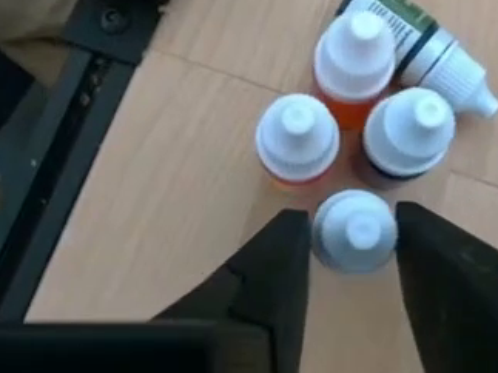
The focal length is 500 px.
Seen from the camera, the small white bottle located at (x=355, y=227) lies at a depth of 92 millimeters.
